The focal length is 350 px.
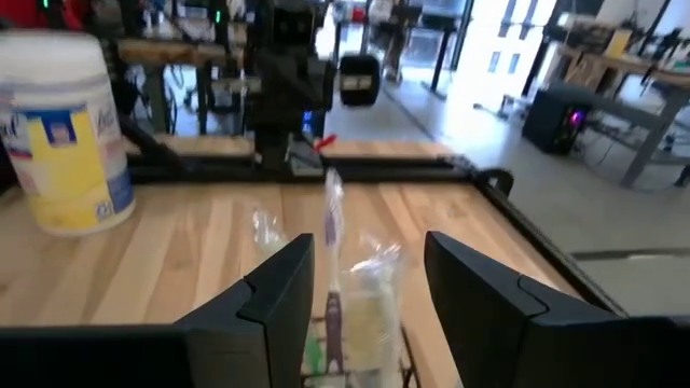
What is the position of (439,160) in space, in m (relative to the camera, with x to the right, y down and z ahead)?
(0.183, -0.057, 0.670)

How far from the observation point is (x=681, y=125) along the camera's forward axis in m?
3.007

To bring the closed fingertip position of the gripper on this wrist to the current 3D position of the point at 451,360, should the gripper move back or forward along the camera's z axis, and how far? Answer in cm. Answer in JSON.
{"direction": "forward", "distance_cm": 22.8}

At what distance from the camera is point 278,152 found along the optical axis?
54.8cm

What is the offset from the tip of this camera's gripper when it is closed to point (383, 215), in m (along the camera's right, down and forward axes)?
(0.049, 0.019, 0.419)

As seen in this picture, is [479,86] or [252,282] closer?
[252,282]

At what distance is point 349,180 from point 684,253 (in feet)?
7.883

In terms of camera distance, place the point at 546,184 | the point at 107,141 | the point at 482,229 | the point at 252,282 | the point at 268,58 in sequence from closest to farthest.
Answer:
the point at 252,282, the point at 268,58, the point at 107,141, the point at 482,229, the point at 546,184

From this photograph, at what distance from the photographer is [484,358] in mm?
73

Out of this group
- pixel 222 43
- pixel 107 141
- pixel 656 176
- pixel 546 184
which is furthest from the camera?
pixel 656 176

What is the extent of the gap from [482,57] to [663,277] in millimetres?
3549

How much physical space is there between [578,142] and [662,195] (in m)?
0.731

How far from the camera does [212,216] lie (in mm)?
479

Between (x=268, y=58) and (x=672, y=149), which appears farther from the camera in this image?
(x=672, y=149)

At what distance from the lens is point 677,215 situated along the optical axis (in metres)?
2.338

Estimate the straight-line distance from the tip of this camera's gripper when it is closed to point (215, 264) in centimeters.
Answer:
34.1

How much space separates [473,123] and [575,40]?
3.910ft

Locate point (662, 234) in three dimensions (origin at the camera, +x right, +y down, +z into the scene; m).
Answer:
(1.943, 0.271, 2.113)

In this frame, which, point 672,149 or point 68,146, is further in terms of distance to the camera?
point 672,149

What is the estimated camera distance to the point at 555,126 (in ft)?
9.391

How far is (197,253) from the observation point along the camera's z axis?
0.414 metres

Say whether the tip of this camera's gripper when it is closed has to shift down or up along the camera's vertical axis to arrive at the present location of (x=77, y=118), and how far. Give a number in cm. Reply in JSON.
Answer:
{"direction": "up", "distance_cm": 9.2}

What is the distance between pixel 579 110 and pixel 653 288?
1627 millimetres

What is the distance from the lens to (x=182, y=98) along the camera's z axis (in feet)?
8.595

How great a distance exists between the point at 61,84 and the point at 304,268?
1.247 ft

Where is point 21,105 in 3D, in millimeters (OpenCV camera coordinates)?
(-303, -80, 327)

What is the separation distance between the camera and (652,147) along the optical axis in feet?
8.202
